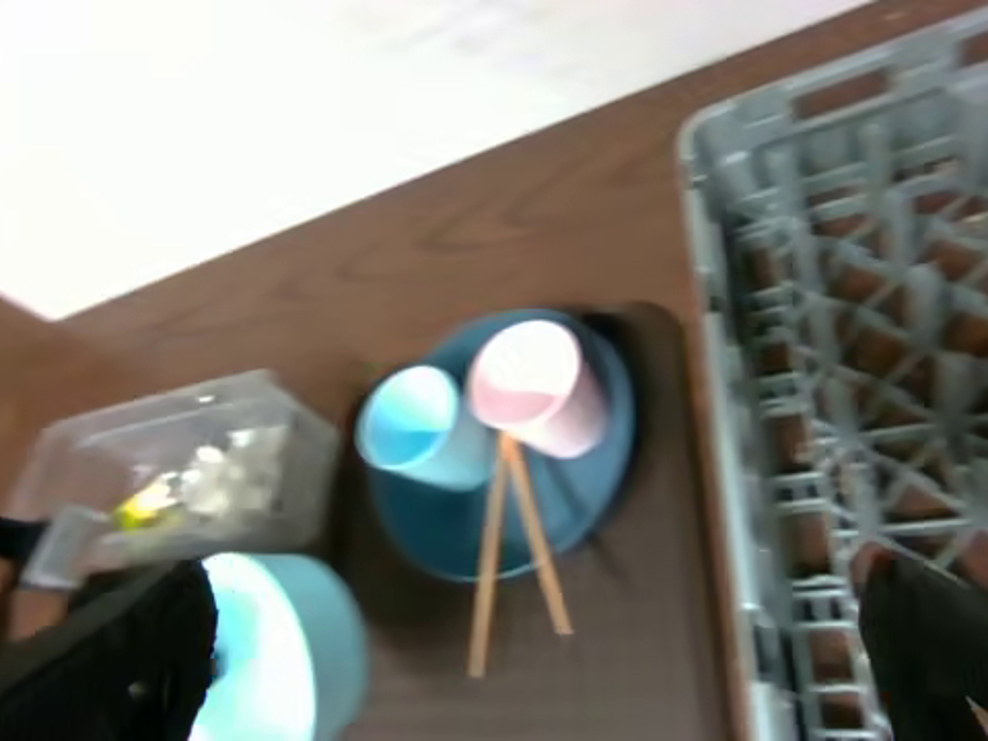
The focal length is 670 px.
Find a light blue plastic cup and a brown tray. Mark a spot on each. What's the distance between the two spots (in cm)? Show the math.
Light blue plastic cup: pixel (420, 439), depth ~ 48.2 cm
Brown tray: pixel (622, 680), depth ~ 39.7 cm
Gap in the image plane ~ 18.9 cm
Depth gap = 48.2 - 39.7 = 8.5 cm
Straight-line distance = sqrt(gap in the image plane**2 + depth gap**2) = sqrt(18.9**2 + 8.5**2) = 20.7 cm
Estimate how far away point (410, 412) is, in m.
0.481
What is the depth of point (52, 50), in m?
0.624
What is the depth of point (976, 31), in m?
0.384
